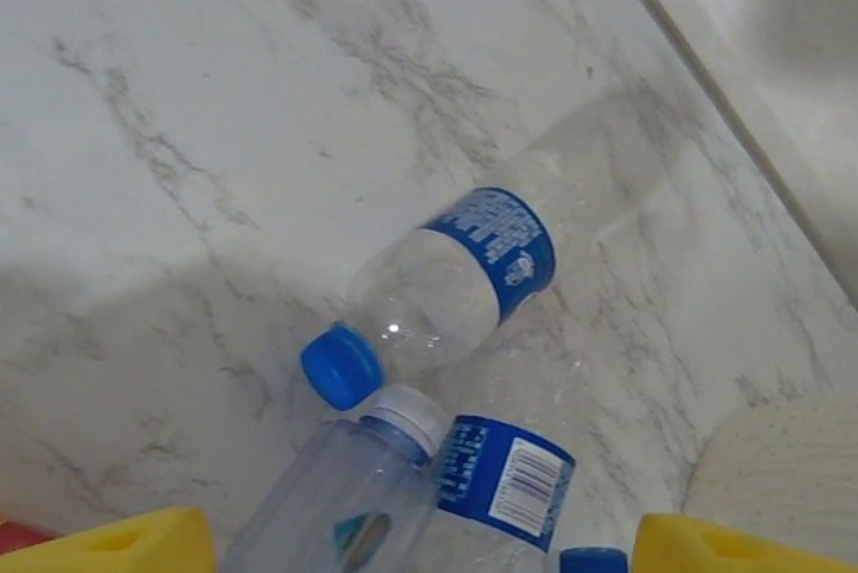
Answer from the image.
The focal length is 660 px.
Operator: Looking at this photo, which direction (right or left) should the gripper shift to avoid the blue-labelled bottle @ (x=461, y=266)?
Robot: Left.
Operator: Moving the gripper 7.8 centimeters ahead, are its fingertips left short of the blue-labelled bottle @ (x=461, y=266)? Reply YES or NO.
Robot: YES.
